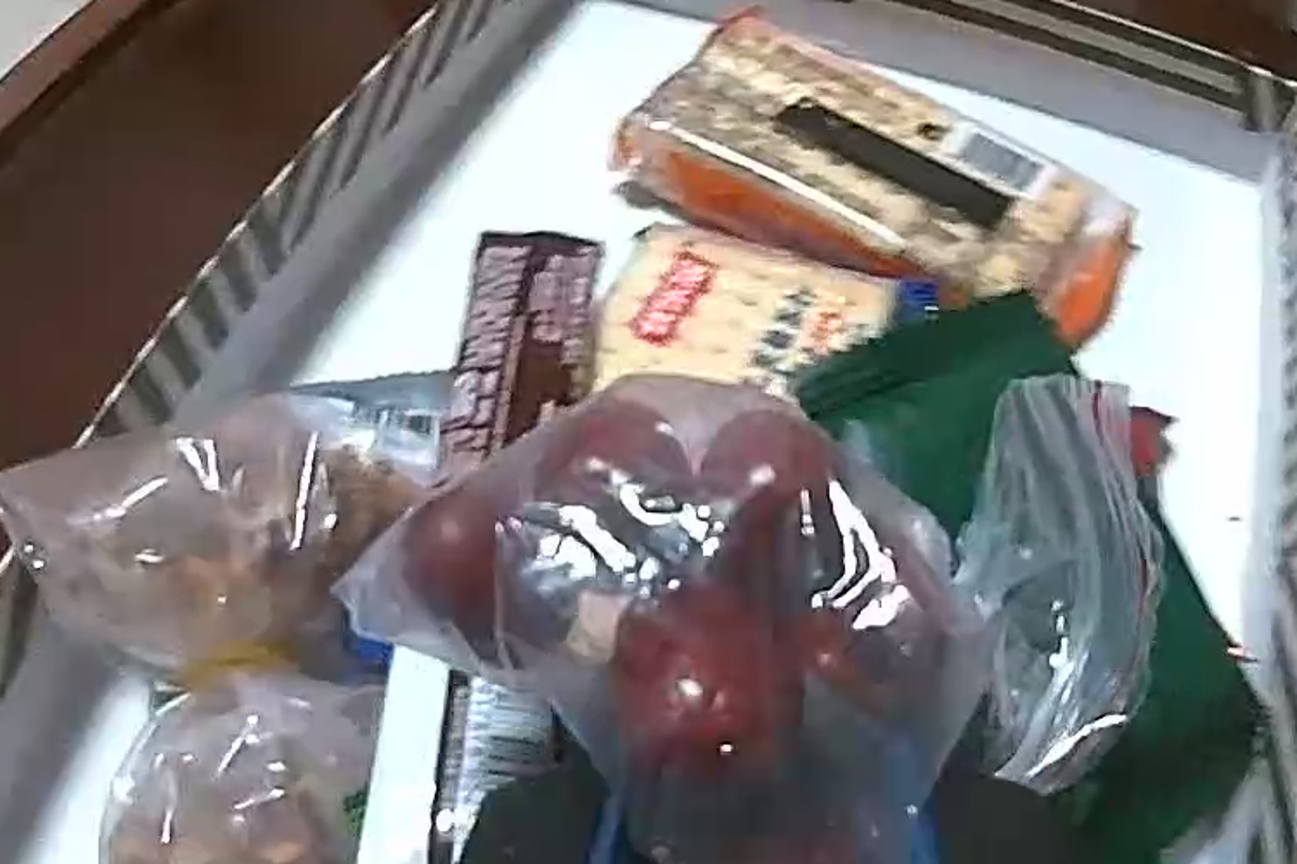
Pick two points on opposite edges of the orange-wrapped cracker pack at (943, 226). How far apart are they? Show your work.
Actual size ≈ 12.1 cm
Edges: (662, 84), (1108, 309)
Size in the image = sqrt((1108 - 662)^2 + (309 - 84)^2) = 500 px
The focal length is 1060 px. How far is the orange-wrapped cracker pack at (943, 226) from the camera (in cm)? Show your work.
Depth = focal length * actual size / size in the image = 1060 * 12.1 / 500 = 25.7 cm
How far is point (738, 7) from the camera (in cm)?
29.5
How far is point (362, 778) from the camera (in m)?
0.13
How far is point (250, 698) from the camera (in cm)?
12.9
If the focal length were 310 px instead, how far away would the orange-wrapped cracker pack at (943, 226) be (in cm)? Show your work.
Depth = focal length * actual size / size in the image = 310 * 12.1 / 500 = 7.5 cm
